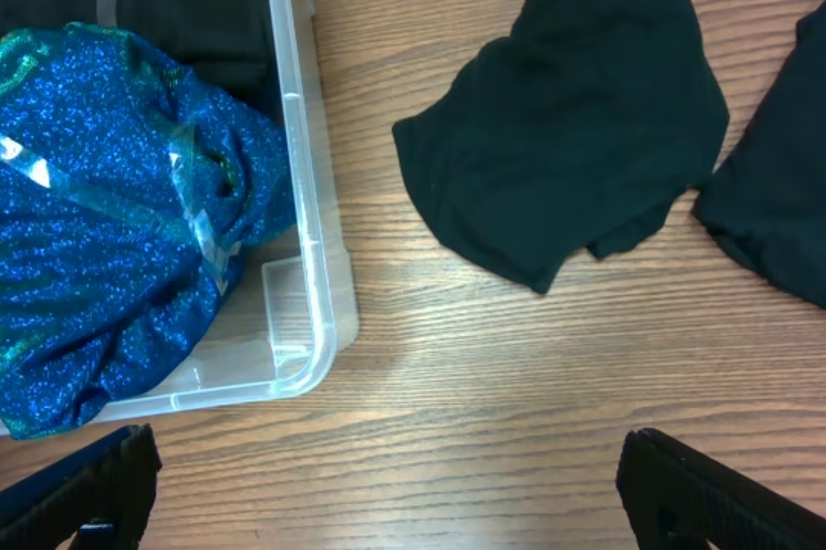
Distance of the container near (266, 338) from the lens?
0.388 m
Is the container located at the right of the gripper, in this picture?
No
